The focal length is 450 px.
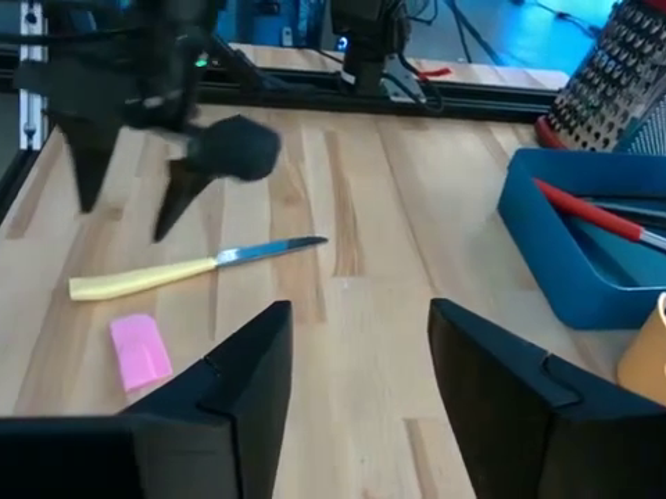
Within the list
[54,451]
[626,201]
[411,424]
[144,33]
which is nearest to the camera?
[54,451]

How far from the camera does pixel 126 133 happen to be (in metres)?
0.497

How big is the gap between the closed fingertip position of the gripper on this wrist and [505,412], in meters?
0.042

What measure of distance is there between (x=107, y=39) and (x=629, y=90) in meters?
0.511

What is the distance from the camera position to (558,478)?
6.1cm

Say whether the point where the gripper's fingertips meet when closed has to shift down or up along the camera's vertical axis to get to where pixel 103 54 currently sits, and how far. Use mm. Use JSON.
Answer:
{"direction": "up", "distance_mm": 135}

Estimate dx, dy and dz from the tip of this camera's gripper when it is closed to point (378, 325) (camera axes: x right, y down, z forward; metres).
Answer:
(0.027, 0.043, 0.258)

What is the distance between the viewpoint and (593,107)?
1.742ft

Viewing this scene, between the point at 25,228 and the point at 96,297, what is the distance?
0.357 ft

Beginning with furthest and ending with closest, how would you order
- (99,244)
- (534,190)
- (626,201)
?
(626,201) → (534,190) → (99,244)

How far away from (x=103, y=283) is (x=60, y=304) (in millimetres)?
34

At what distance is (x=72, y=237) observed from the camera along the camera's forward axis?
38.3 centimetres

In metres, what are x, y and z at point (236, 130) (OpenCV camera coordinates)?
(-0.065, -0.080, 0.302)

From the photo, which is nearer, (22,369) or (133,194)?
(22,369)

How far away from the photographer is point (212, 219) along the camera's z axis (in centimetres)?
42.3

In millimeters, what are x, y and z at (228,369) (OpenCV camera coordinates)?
(-16, 19, 70)

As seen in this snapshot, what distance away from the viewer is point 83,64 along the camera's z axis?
271 mm

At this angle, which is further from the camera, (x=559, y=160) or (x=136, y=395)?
(x=559, y=160)

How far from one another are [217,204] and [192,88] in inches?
5.68

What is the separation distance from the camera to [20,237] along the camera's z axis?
0.374m

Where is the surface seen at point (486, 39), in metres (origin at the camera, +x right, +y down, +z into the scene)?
(1.100, -1.508, 3.221)

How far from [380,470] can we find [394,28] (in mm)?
462

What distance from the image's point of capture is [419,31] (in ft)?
10.308

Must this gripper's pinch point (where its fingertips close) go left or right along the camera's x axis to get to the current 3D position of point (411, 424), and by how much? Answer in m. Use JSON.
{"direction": "right", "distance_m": 0.045}

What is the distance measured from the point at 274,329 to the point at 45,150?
1.578 feet

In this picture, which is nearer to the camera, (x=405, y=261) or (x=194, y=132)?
(x=194, y=132)

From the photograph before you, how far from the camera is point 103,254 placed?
37.5 cm
